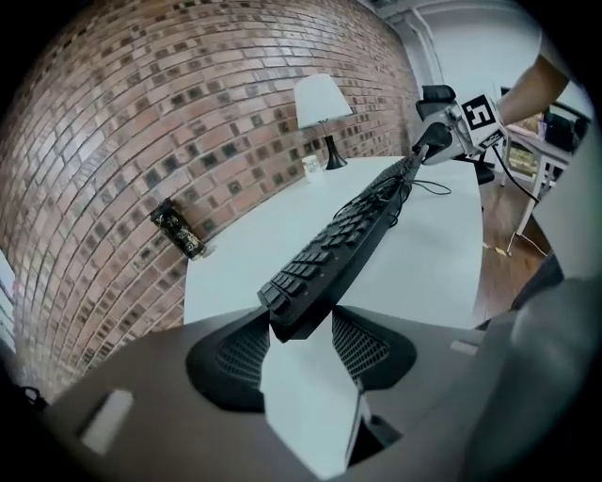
Q1. How far does the camera sit from point (195, 230)?
A1. 43.1 cm

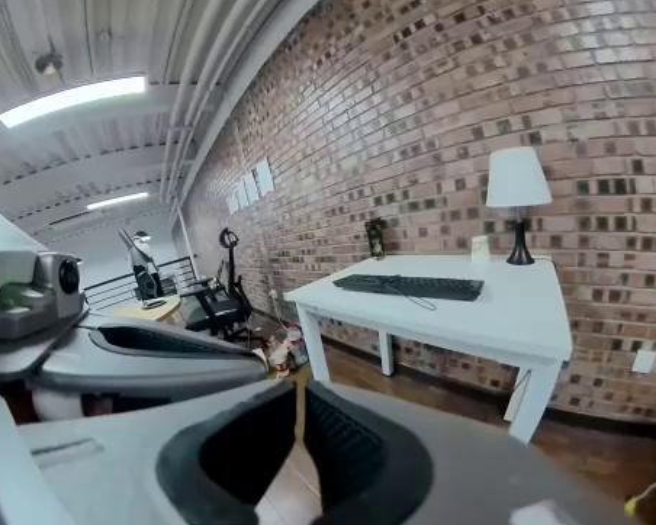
Q2. How far does the camera sit from the keyboard near (407, 286)?
A2. 58.0 cm

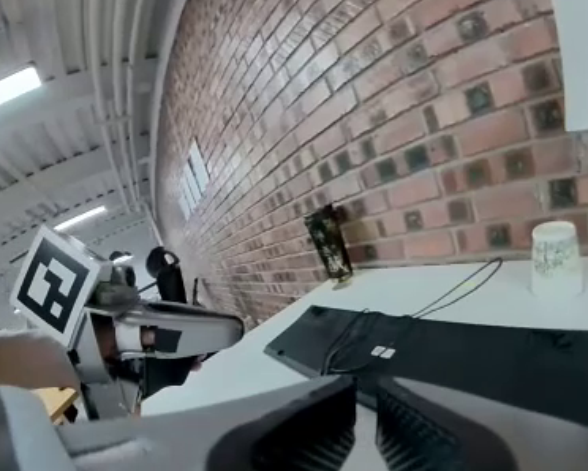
Q3. How far does the camera sit from the keyboard near (489, 350)?
A3. 15.2 cm

